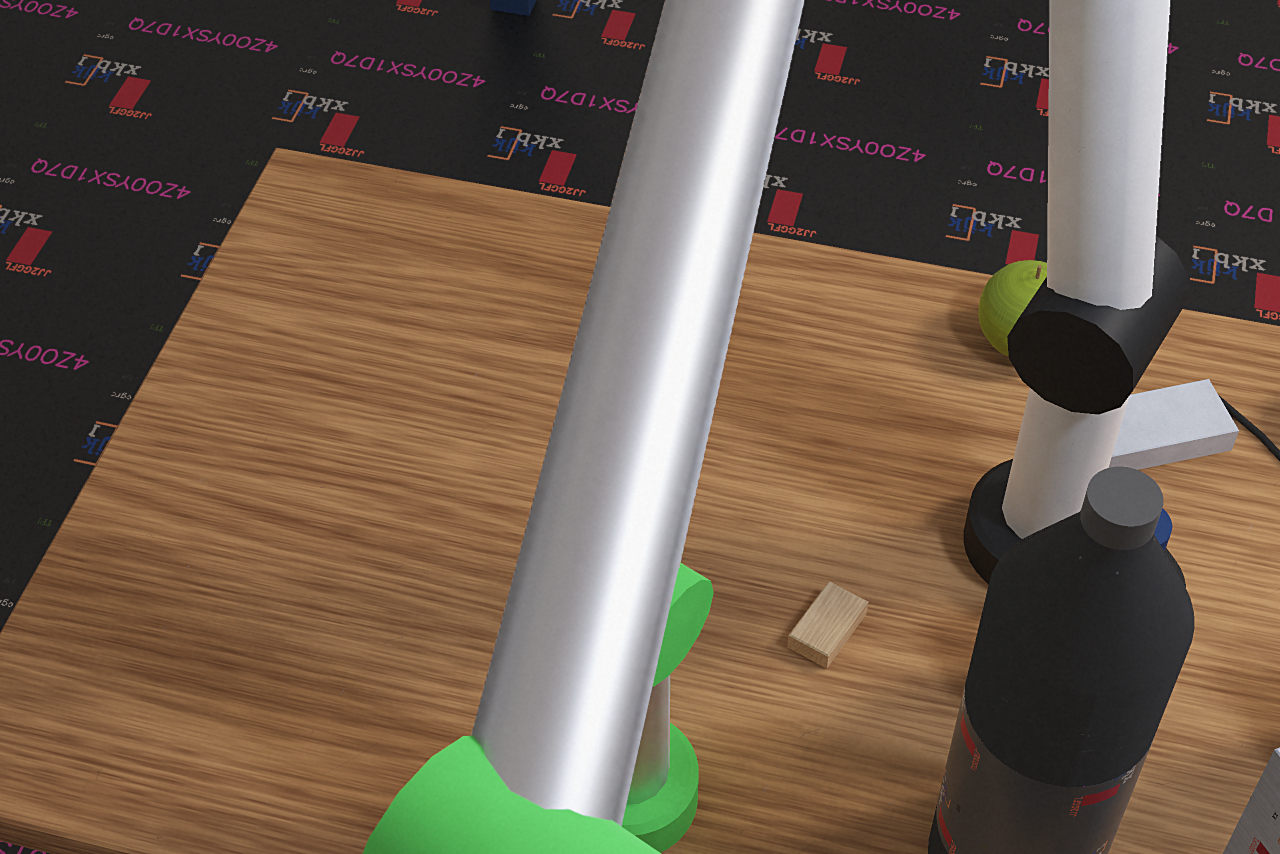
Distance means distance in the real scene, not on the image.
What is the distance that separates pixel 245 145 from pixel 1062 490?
1.739 metres

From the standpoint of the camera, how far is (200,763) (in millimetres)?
1028

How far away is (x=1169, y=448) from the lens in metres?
1.142

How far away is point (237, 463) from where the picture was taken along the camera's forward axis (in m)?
1.161

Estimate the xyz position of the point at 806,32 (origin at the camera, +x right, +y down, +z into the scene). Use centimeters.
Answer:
(23.7, -56.1, 268.2)

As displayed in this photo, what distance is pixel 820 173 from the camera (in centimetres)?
249.6

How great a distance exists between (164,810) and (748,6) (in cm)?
61.9

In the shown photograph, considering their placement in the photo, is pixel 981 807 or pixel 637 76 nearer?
pixel 981 807

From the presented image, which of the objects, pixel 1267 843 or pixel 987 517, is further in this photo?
pixel 987 517

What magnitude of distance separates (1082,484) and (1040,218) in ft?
4.814

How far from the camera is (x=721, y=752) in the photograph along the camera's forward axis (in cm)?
103.0

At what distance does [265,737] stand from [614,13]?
6.069 ft

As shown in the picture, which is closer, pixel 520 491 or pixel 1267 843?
pixel 1267 843

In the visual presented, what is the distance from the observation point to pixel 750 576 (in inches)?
43.47

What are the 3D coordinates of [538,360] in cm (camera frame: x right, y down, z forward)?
(-6.5, -4.3, 121.3)

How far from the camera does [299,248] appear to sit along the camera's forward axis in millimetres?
1280

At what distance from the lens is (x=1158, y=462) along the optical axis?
1.151 m
